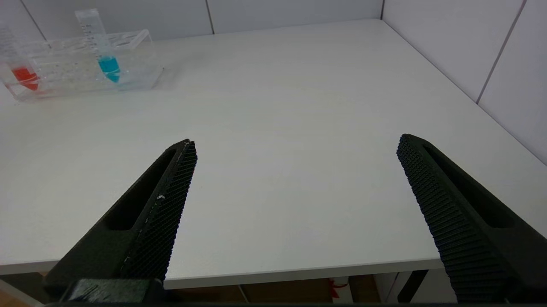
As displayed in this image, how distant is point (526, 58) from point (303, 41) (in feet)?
1.418

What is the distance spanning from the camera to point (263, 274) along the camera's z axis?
245 millimetres

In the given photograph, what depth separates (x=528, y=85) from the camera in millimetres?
329

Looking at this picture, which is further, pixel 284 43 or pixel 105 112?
pixel 284 43

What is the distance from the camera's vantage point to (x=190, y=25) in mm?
740

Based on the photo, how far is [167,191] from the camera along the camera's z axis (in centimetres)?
9.2

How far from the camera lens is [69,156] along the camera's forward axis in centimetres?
37.9

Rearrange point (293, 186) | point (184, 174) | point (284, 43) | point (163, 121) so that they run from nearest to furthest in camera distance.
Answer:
point (184, 174)
point (293, 186)
point (163, 121)
point (284, 43)

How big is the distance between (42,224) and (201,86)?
0.323 m

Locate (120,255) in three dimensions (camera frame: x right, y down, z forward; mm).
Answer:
(-38, 24, 68)

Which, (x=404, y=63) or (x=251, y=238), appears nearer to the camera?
(x=251, y=238)

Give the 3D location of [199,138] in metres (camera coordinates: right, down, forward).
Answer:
(-0.109, -0.027, 0.399)

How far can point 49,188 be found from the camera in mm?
335

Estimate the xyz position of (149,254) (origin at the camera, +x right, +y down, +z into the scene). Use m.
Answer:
(-0.036, 0.028, 0.078)

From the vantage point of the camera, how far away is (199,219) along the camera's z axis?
0.290 metres

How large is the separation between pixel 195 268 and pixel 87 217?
144 mm

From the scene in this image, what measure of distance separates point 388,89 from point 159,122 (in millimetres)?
374

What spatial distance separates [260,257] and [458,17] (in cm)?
47.5

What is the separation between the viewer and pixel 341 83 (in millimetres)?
488

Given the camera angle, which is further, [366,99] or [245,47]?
[245,47]

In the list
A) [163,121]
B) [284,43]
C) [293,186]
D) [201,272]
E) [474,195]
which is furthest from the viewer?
[284,43]

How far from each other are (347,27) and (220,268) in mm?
680

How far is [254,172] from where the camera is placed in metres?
0.338
